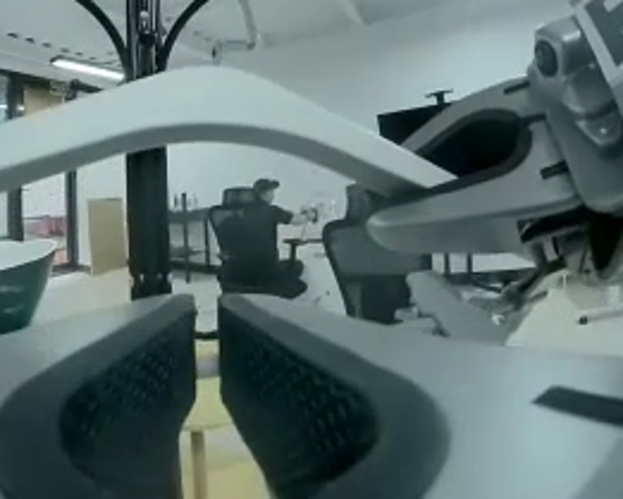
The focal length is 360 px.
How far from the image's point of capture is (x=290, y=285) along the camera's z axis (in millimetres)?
3695

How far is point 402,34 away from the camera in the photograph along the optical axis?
14.944 ft

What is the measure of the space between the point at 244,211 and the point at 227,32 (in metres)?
3.017

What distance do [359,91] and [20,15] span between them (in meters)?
4.809

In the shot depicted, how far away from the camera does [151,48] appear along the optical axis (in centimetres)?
47.3

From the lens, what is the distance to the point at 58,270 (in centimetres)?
533.6

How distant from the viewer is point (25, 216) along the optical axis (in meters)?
4.608

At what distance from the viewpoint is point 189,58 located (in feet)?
16.929

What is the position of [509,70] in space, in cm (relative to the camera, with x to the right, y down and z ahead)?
(273.9, -208.2, 433.1)

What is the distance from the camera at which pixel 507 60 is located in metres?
4.302

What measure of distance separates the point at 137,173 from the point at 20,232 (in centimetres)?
577.5

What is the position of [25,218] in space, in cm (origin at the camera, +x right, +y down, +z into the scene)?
(-435.9, -15.1, 460.0)

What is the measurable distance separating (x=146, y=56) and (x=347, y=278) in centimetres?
175.1

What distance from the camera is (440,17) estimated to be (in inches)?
171.75

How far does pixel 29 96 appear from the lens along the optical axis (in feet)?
13.906

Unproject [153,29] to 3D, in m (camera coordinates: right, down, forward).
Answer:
(-0.246, -0.345, 0.467)
